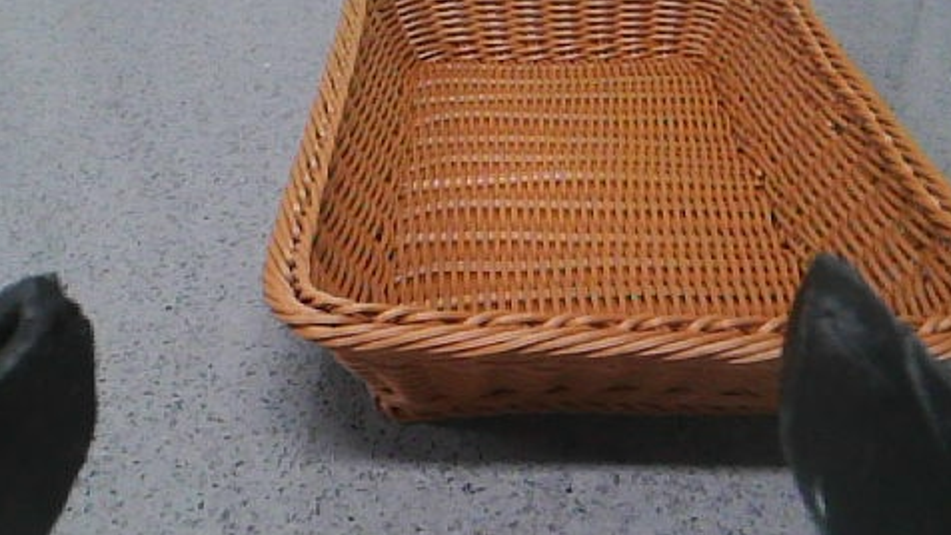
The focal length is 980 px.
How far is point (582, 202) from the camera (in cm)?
44.8
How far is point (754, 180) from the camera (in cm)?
46.4
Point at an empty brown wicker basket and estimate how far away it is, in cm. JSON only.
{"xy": [624, 328], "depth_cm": 29.2}
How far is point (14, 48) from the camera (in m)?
0.622
